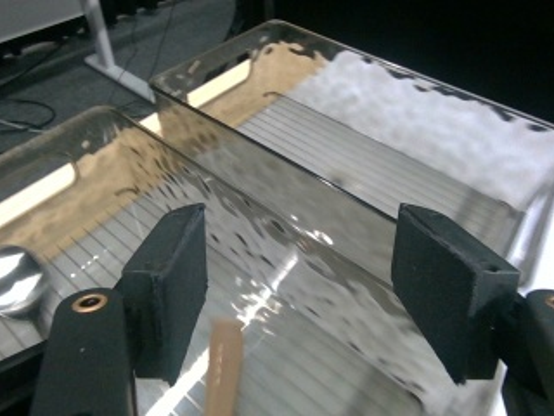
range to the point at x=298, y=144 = 0.346 m
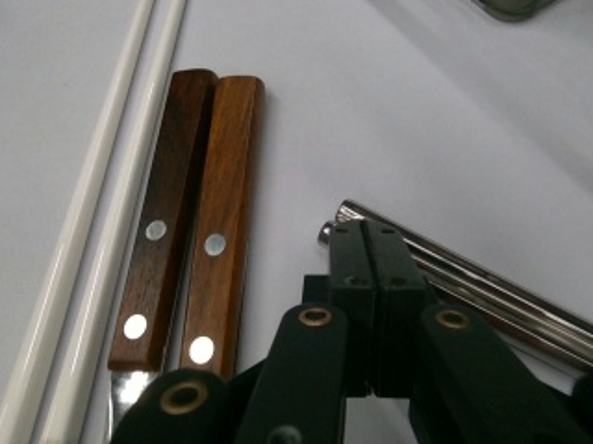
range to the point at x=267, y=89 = 0.143 m
